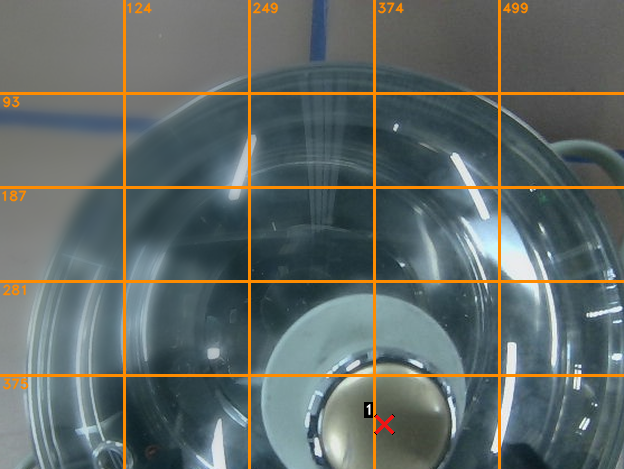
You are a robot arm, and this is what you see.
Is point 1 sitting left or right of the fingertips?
Right.

